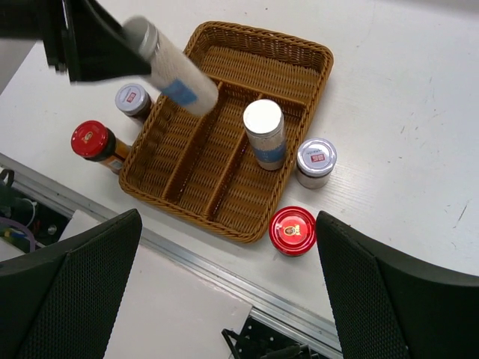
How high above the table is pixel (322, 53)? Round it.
It's 2 inches up.
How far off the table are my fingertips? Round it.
I'd estimate 15 inches.
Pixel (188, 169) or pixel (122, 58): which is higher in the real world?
Pixel (122, 58) is higher.
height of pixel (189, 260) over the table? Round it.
It's 0 inches up.
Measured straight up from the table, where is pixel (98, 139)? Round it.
It's 5 inches up.
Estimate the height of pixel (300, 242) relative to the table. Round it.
It's 5 inches up.
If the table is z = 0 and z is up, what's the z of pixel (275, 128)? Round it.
Its height is 6 inches.
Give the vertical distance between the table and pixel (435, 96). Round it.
It's 0 inches up.
